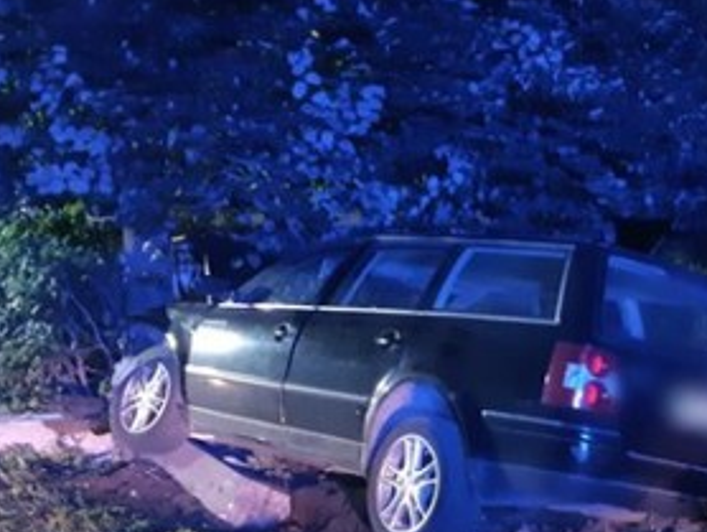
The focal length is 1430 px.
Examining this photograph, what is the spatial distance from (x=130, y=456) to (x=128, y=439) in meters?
0.13

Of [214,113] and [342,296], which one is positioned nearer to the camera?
[342,296]

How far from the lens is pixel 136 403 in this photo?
992cm

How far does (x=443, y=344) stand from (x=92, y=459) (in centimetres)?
320

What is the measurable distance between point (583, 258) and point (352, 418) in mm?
1674

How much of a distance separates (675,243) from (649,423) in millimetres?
6127

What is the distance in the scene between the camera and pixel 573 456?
6.88 m

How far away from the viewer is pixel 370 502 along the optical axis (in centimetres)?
759

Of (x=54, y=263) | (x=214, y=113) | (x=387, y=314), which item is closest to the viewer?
(x=387, y=314)

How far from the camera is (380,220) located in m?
11.7

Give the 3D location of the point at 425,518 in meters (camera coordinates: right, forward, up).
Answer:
(0.36, 7.15, -1.27)

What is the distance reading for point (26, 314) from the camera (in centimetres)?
1248

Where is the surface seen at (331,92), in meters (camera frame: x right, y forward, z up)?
(-0.15, 10.98, 1.29)

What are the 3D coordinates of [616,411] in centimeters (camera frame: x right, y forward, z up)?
(128, 689, -70)

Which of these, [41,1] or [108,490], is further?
[41,1]

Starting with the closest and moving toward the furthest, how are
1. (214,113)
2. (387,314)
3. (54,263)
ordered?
(387,314), (214,113), (54,263)

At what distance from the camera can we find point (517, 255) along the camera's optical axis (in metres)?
7.59

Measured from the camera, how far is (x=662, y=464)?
22.9 ft

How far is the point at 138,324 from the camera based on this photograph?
40.6ft

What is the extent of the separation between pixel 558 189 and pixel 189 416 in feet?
14.3

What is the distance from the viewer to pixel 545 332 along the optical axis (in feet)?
23.3

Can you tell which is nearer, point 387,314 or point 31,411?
point 387,314

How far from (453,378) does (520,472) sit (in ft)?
2.14
